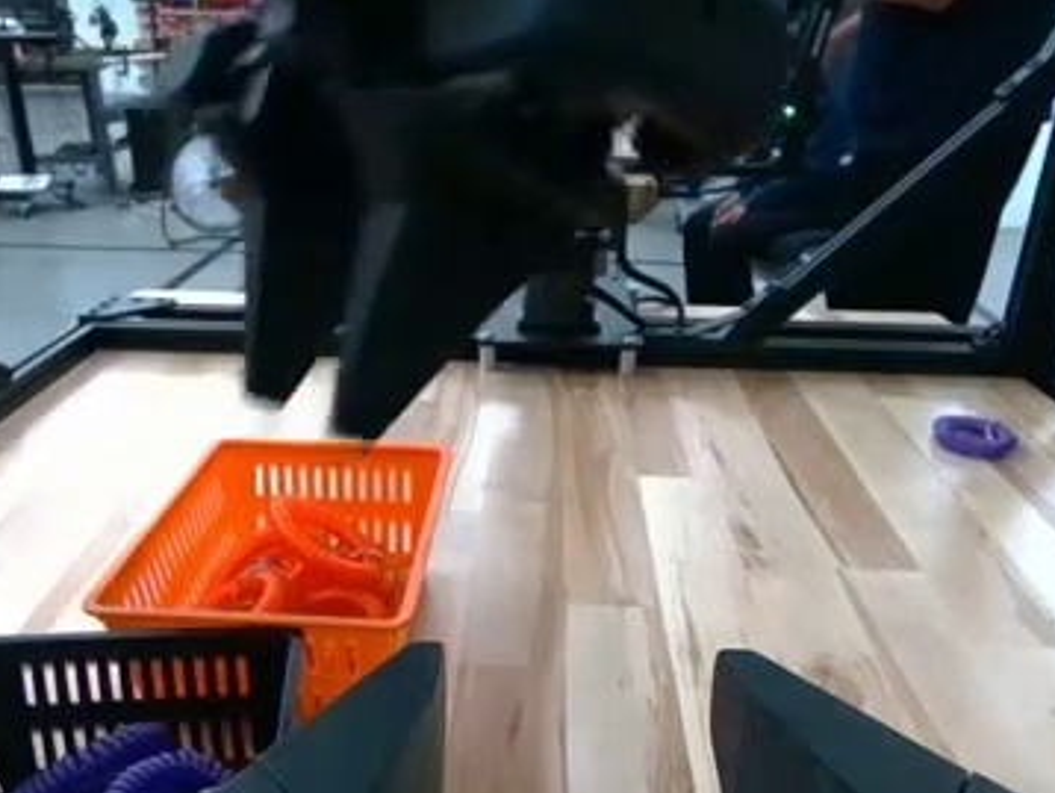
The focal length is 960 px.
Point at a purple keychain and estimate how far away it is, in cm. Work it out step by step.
Location: (979, 437)
Edges: (935, 437), (1018, 437)
Span in pixels = 1018 - 935 = 83 px
Physical span ~ 5.1 cm
Depth = focal length * physical span / span in pixels = 960 * 5.1 / 83 = 59.0 cm
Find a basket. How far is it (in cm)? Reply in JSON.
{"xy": [381, 481], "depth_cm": 44.4}
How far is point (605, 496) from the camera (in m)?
0.526
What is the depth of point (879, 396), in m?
0.677
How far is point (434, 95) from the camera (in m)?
0.179
